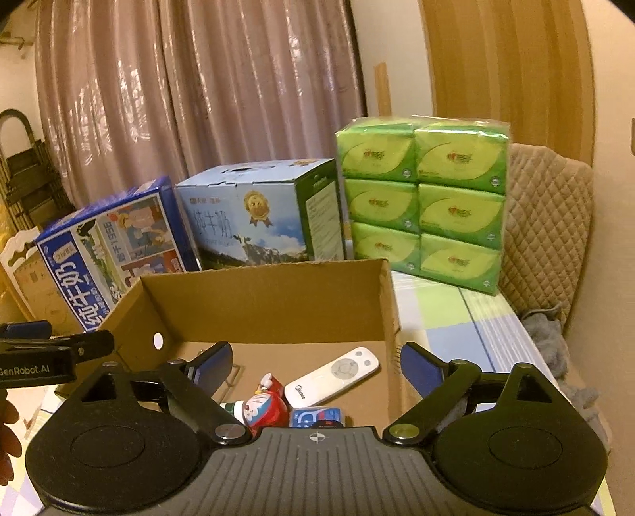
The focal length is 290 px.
Say which is more distant from the camera: the Midea-marked white remote at pixel (x=331, y=375) or pixel (x=173, y=305). pixel (x=173, y=305)
What is the distance between the camera and pixel (x=509, y=77)? 0.416 meters
Please report how much more distance separates the camera from pixel (x=222, y=66) than from pixel (x=377, y=407). 0.781 meters
